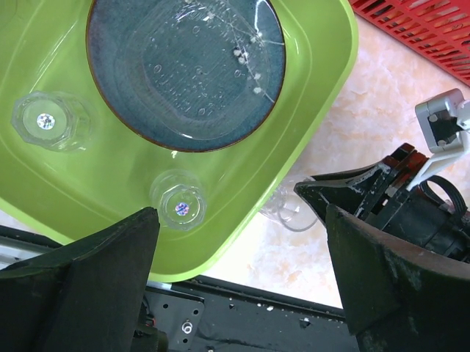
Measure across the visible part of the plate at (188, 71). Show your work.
Physical size ≈ 20.3 cm
Edges: (93, 75), (283, 75)
Size in pixels = 283 - 93 = 190 px
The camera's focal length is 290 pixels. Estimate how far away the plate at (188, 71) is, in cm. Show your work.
Distance = focal length * physical size / size in pixels = 290 * 20.3 / 190 = 31.0 cm
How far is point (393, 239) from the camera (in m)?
0.10
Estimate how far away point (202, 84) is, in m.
0.33
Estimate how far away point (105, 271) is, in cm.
9.2
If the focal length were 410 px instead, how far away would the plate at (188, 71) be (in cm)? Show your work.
Distance = focal length * physical size / size in pixels = 410 * 20.3 / 190 = 43.8 cm
